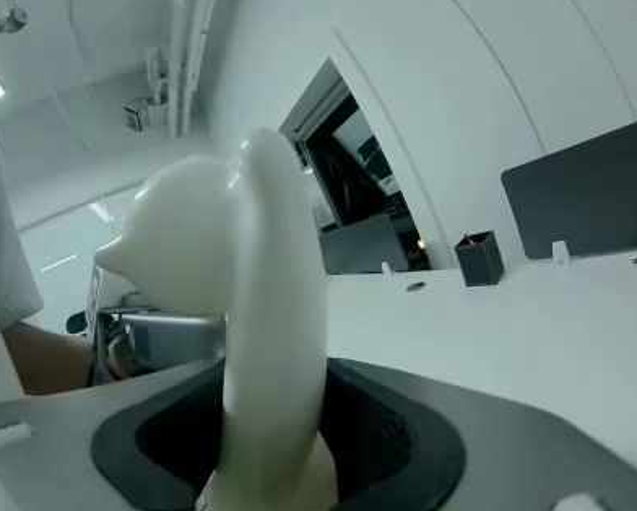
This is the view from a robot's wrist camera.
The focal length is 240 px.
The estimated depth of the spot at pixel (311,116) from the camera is 1421 millimetres.
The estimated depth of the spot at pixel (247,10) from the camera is 1118 millimetres.
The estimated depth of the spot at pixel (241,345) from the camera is 79 millimetres.
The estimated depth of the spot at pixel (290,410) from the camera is 80 millimetres.
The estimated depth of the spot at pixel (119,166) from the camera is 2028 millimetres.
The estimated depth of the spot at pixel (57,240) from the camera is 1766 millimetres.
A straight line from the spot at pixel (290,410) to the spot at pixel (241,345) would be 29 millimetres long.
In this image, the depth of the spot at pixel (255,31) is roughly 1174 millimetres.
